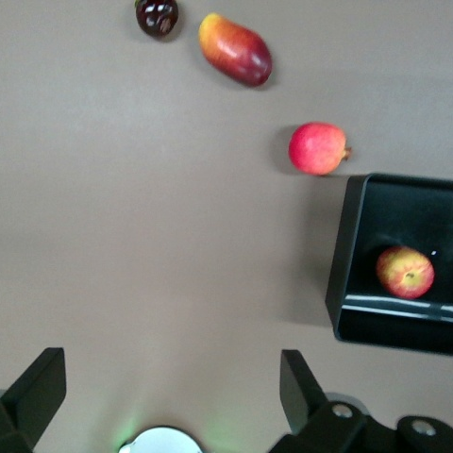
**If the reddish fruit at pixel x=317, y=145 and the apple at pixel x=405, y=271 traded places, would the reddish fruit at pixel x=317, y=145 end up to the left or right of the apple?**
right

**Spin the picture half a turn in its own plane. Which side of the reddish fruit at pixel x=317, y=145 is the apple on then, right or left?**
left

